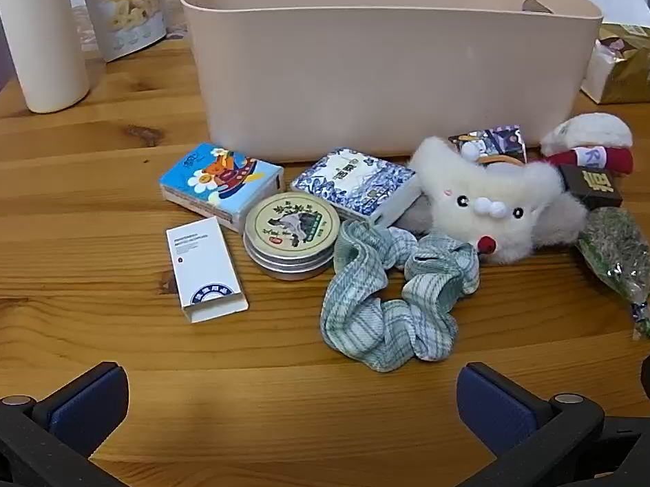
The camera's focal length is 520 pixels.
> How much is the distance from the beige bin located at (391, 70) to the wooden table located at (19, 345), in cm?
25.7 cm
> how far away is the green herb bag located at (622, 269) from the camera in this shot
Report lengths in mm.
239 mm
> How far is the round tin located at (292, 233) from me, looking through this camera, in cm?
26.8 cm
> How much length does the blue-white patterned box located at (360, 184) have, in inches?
2.6 in
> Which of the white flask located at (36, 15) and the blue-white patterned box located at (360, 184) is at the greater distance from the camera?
the white flask
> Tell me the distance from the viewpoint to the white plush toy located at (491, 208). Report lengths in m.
0.255 m
